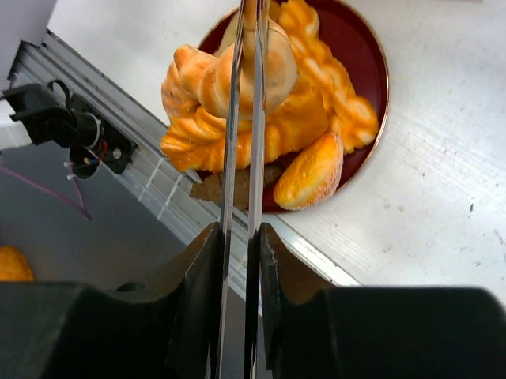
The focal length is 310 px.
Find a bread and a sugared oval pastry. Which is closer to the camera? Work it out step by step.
Bread: at (14, 268), depth ≈ 66.7 cm
Sugared oval pastry: at (310, 181), depth ≈ 35.6 cm
Compare the depths: 35.6 < 66.7
Answer: sugared oval pastry
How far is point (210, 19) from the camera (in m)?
0.486
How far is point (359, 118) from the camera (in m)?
0.375
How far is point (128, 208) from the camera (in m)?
0.568
